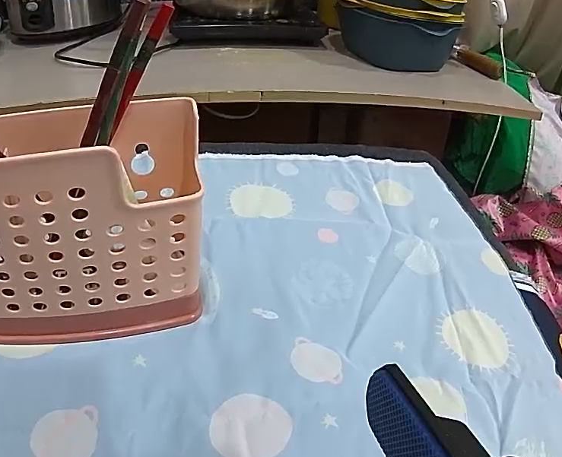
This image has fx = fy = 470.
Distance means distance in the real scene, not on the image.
Please compute the straight-line distance between the spot at 287,24 and the spot at 233,57. Answer in a sentence. It's about 13.1 cm.
Compared with the spot at 288,113, is the spot at 525,59 closer to the camera? Write 1 for yes and 0 for no. 0
Camera-to-spot at 168,128 range? Tell me briefly. About 30.0 cm.
Say how far the spot at 288,113 is from the spot at 252,439. Answer in a sentence. I'd say 59.6 cm.
Figure out whether the spot at 252,439 or the spot at 398,0 is nearer the camera. Answer in a sentence. The spot at 252,439 sits closer.
Estimate depth: the spot at 233,57. Tell me briefly. Depth: 73.4 cm.
Could you estimate how far the spot at 287,24 is from the camera? Answer in a sentence. It's 78.0 cm away.
